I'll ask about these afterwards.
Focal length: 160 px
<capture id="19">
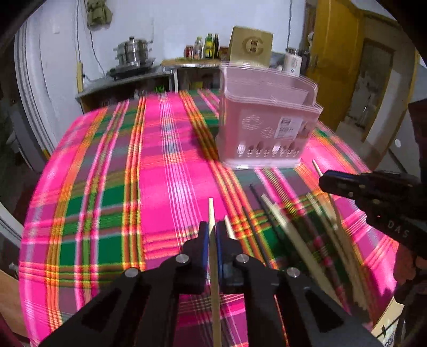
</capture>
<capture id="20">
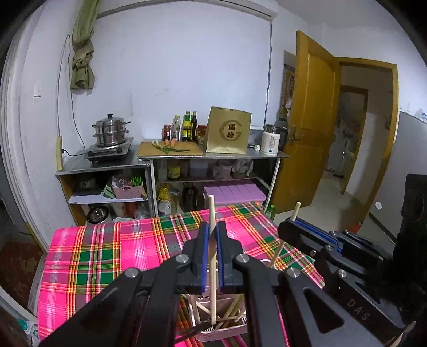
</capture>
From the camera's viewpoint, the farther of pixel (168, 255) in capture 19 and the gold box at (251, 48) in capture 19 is the gold box at (251, 48) in capture 19.
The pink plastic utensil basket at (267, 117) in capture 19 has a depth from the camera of 7.5 inches.
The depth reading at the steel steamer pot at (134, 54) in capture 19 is 31.0 inches.
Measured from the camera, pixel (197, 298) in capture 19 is 5.1 inches away.
